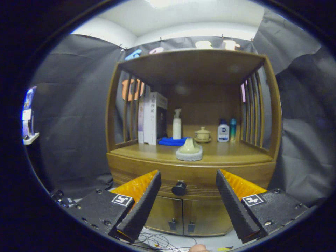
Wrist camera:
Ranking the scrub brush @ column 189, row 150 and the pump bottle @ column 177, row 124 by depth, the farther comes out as the pump bottle.
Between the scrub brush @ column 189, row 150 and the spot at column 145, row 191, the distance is 0.21 m.
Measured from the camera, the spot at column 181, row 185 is 0.24 m away.
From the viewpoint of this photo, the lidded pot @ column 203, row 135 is 0.52 m away.
